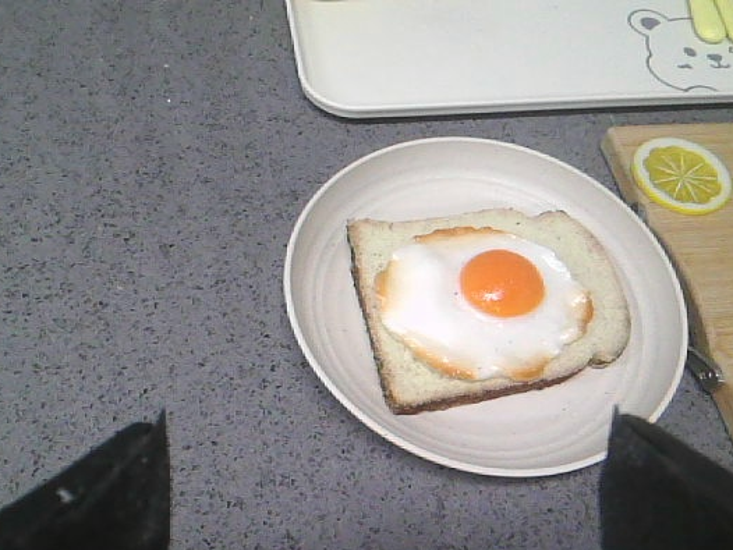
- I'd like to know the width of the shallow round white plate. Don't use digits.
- one hundred ninety-three millimetres
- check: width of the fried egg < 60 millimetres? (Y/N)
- N
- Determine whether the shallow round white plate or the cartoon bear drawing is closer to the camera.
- the shallow round white plate
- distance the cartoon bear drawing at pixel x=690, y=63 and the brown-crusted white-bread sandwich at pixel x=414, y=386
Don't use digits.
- three hundred forty-two millimetres
